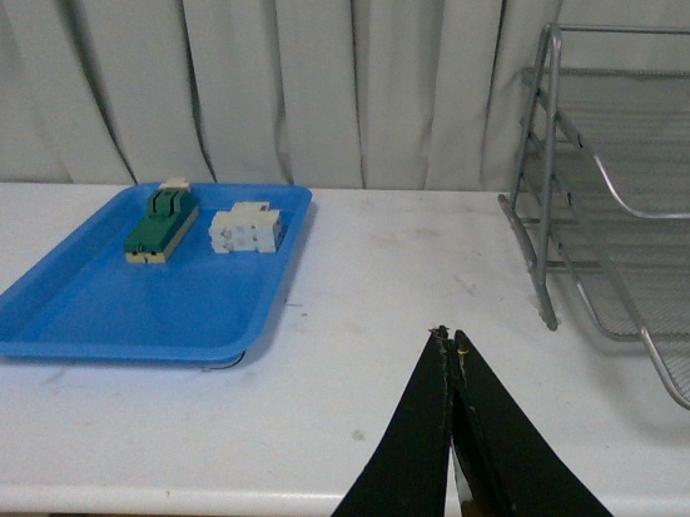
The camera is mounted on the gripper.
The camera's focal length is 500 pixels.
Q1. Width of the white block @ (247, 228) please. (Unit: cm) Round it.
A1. 8 cm

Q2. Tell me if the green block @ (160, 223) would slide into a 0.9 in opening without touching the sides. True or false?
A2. False

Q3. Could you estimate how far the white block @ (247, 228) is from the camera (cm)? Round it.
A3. 59 cm

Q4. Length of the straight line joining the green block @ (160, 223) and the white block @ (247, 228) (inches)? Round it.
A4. 5 in

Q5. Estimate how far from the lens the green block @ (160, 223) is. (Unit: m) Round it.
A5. 0.61 m

